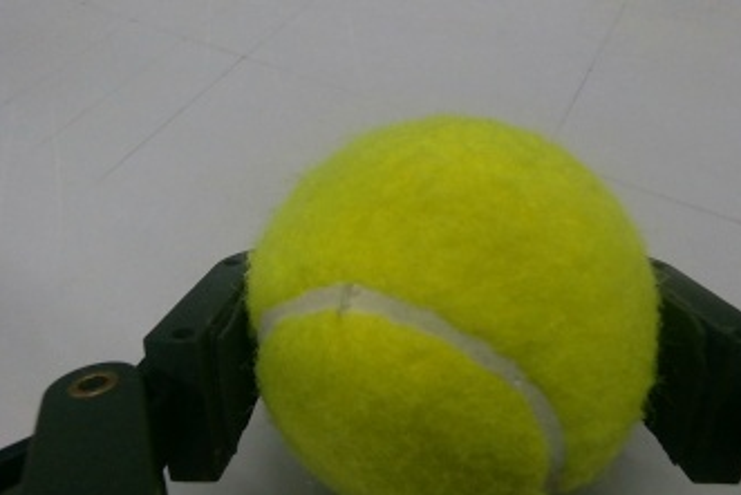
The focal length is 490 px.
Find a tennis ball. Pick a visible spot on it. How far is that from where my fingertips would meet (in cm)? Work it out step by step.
Where the fingertips would meet: pixel (435, 306), depth ~ 11.2 cm
Tennis ball: pixel (453, 299), depth ~ 5.0 cm
Forward = object depth - fingertip depth = 5.0 - 11.2 = -6.2 cm
Right of the fingertips ~ -0.3 cm
Down from the fingertips ~ -0.5 cm
Total distance = sqrt(forward**2 + right**2 + down**2) = sqrt((-6.2)**2 + (-0.3)**2 + (-0.5)**2) = 6.2 cm
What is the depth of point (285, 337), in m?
0.06
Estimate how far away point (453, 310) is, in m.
0.05
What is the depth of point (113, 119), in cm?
16.7
